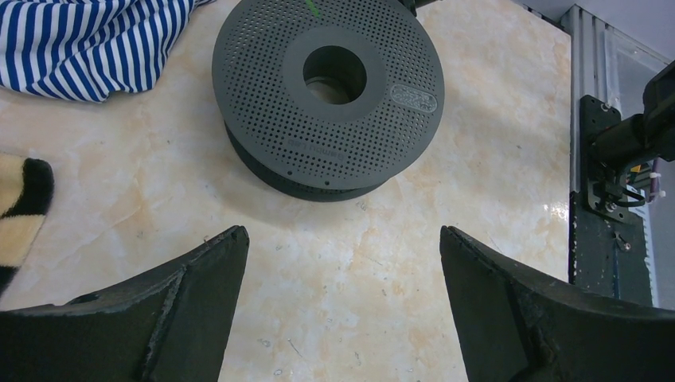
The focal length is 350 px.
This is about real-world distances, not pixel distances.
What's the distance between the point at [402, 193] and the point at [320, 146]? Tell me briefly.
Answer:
About 13.3cm apart.
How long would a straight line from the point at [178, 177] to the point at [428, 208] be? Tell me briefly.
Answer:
Looks like 25.1cm.
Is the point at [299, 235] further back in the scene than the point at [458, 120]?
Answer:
no
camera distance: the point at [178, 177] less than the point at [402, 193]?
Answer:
yes
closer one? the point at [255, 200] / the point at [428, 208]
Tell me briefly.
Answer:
Closer: the point at [255, 200]
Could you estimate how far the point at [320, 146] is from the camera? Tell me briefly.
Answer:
27.3cm from the camera.
